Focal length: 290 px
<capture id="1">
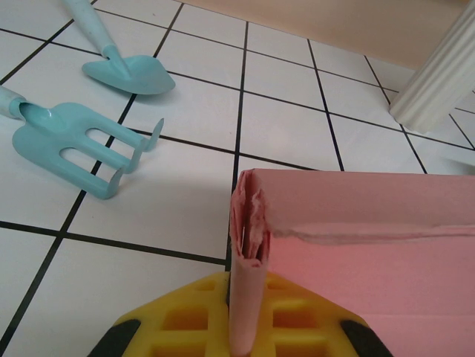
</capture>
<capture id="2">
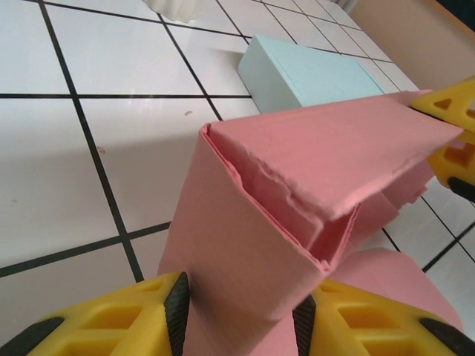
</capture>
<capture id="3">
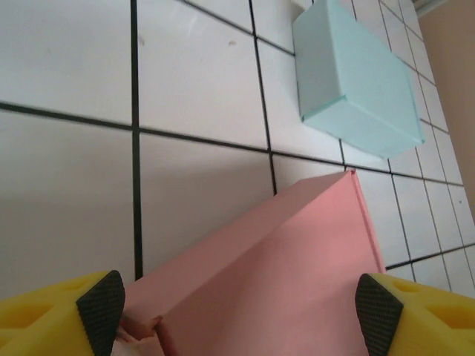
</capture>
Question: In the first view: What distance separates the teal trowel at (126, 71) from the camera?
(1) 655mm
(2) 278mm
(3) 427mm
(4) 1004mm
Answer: 2

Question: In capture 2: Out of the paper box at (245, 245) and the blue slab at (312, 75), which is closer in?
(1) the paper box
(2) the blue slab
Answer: 1

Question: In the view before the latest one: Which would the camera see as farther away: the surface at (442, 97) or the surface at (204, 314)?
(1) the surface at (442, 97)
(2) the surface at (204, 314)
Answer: 1

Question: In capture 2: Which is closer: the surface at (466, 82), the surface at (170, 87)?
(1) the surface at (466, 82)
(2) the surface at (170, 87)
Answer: 1

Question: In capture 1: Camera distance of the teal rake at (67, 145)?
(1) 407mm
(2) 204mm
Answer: 2

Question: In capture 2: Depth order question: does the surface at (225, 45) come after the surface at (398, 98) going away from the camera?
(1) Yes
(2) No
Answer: 1

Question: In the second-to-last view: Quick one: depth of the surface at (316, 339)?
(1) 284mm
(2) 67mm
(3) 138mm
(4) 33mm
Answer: 2

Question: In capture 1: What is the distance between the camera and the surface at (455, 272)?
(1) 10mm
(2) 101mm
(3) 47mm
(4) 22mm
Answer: 2

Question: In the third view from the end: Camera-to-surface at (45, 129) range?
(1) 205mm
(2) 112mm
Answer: 1

